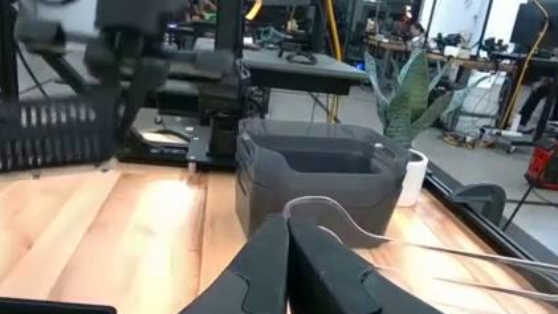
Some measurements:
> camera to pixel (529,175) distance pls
119.9 inches
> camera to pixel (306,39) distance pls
55.3 inches
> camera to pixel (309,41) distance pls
54.8 inches
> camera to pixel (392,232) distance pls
23.7 inches
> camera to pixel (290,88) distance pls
42.7 inches
